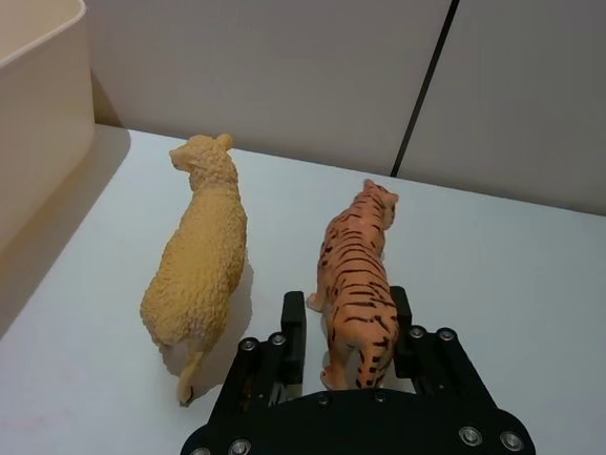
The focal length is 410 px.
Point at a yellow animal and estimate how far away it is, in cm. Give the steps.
Pixel: (201, 259)
Edges: (159, 261), (241, 277)
Size in pixels = sqrt((241 - 159)^2 + (277 - 261)^2) = 84 px
Actual size: about 2.8 cm
Depth = focal length * actual size / size in pixels = 410 * 2.8 / 84 = 13.7 cm
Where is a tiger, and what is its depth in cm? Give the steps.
Pixel: (356, 278)
Edges: (317, 284), (389, 284)
Size in pixels = 389 - 317 = 72 px
Actual size: about 2.9 cm
Depth = focal length * actual size / size in pixels = 410 * 2.9 / 72 = 16.5 cm
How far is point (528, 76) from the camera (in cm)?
27.4
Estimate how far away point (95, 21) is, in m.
0.25
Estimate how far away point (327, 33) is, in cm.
25.6
